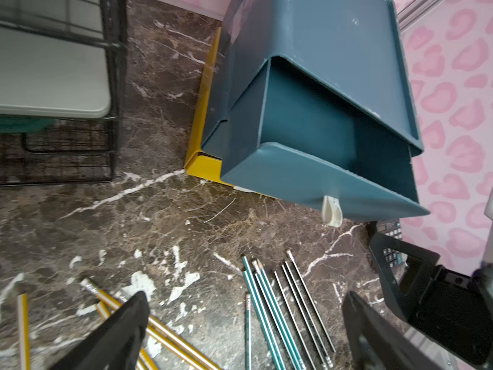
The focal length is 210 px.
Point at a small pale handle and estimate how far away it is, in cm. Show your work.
Position in the image: (331, 204)
Edges: (332, 197), (332, 226)
Apparent span = 226 - 197 = 29 px
Physical span ≈ 2.3 cm
Distance from the camera = focal length × physical span / apparent span = 210 × 2.3 / 29 = 16.7 cm
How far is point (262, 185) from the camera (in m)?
0.17
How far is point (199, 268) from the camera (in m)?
0.29
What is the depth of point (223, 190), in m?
0.34
